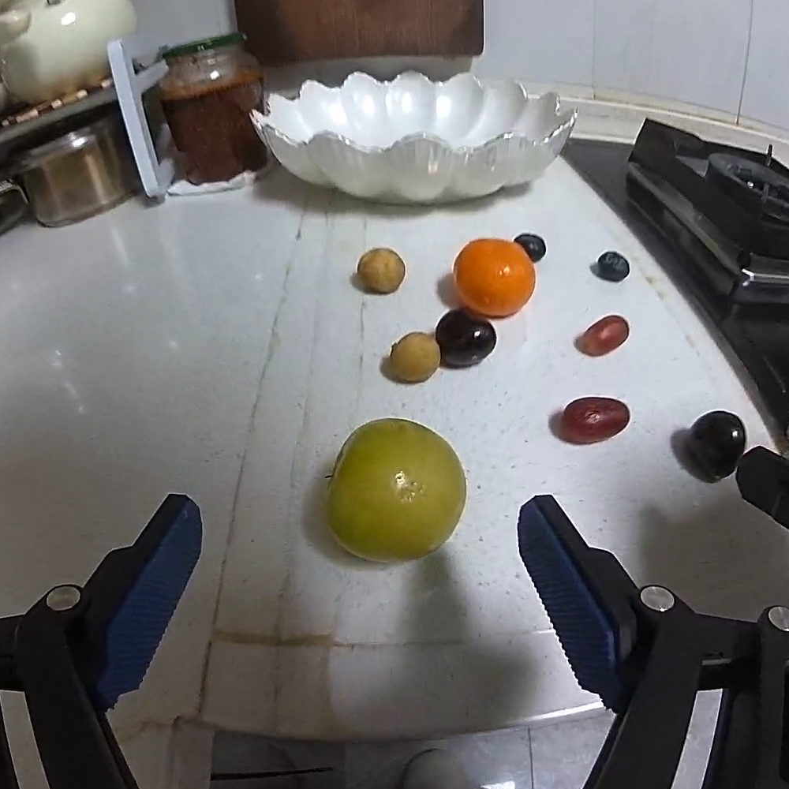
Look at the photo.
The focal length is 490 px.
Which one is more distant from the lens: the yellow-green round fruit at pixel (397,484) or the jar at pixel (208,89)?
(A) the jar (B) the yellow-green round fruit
(A) the jar
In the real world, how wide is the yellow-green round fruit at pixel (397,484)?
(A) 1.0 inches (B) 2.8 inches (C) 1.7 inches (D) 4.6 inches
(C) 1.7 inches
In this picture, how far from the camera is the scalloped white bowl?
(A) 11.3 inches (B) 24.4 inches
(A) 11.3 inches
